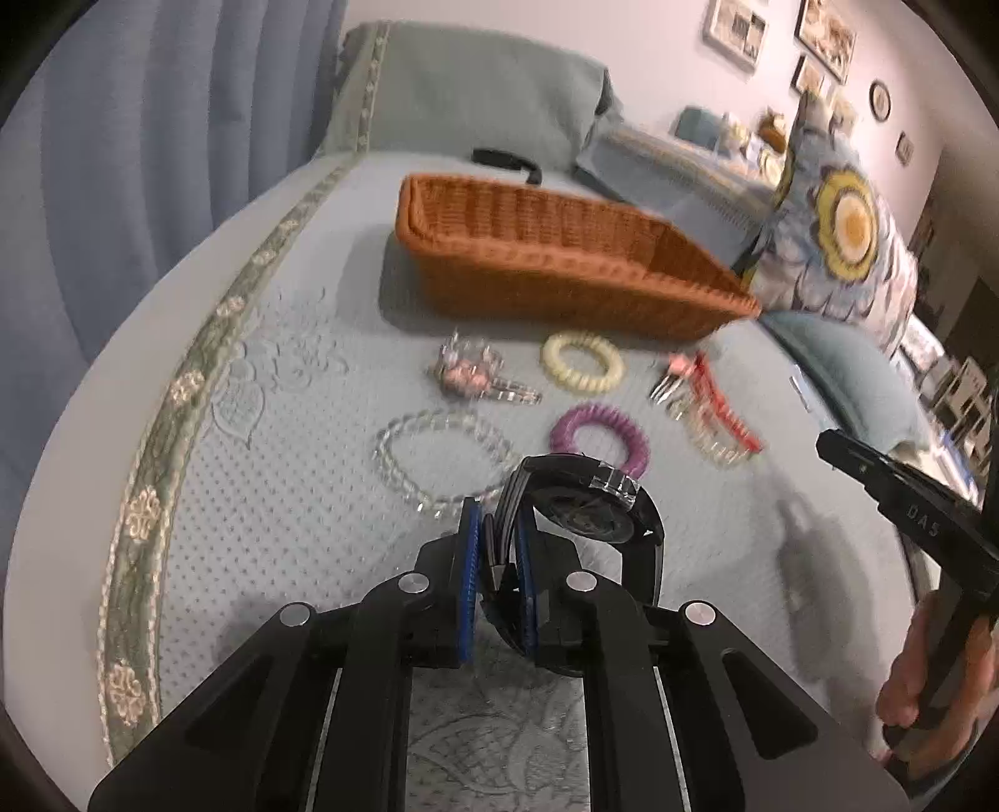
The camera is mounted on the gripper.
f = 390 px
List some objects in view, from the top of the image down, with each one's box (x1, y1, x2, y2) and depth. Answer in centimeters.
- teal cushion: [675, 106, 723, 151], 98.8 cm
- brown wicker basket: [396, 175, 760, 341], 22.4 cm
- yellow spiral hair tie: [541, 332, 626, 394], 25.3 cm
- red bracelet: [690, 350, 764, 453], 25.1 cm
- purple spiral hair tie: [549, 402, 650, 479], 19.8 cm
- clear bead bracelet: [374, 409, 519, 518], 18.6 cm

